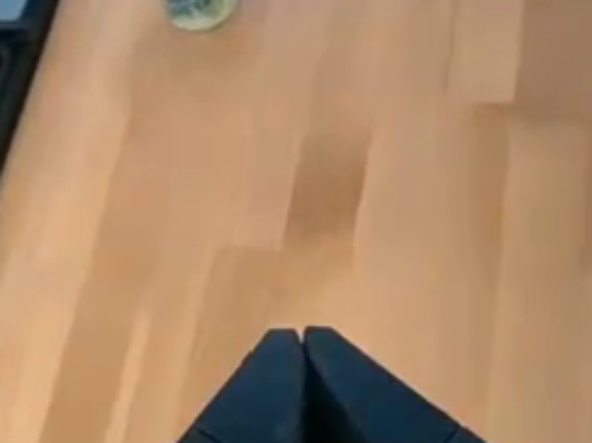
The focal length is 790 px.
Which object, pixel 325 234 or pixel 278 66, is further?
pixel 278 66

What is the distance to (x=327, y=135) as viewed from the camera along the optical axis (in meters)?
0.573

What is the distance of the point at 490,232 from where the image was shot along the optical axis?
51.9cm

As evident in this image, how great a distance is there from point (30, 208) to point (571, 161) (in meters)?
0.391

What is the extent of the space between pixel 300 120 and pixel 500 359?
21.9 centimetres

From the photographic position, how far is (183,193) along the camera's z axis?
22.70 inches

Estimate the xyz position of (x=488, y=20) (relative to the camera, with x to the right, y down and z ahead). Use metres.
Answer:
(0.137, -0.146, 0.586)

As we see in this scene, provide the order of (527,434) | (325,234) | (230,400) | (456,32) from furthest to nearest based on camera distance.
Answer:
(456,32) → (325,234) → (527,434) → (230,400)

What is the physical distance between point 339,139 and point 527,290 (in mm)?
165

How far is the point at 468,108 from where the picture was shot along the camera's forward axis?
1.834 feet

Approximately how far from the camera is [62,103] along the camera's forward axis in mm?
634

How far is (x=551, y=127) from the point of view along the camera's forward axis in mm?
541

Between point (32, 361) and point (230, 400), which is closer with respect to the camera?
point (230, 400)

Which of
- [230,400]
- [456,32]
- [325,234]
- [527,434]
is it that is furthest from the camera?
[456,32]

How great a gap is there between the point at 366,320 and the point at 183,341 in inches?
4.86

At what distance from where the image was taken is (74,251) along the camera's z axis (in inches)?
22.61

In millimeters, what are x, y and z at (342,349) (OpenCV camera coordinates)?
(5, 16, 97)

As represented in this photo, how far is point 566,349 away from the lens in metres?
0.481

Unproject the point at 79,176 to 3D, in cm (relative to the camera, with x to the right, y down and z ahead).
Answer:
(-17.0, -3.5, 60.1)

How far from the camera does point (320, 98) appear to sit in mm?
587

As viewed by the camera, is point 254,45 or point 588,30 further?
point 254,45

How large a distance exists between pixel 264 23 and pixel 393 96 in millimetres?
127

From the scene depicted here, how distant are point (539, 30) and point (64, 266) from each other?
1.250 ft
